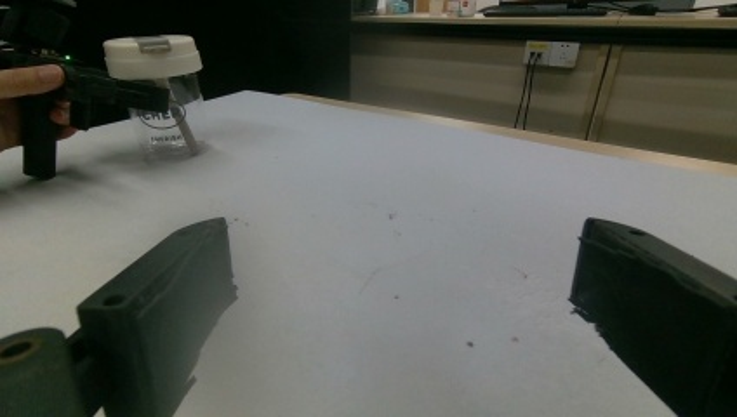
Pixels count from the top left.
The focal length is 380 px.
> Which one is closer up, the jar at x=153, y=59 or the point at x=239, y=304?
The point at x=239, y=304.
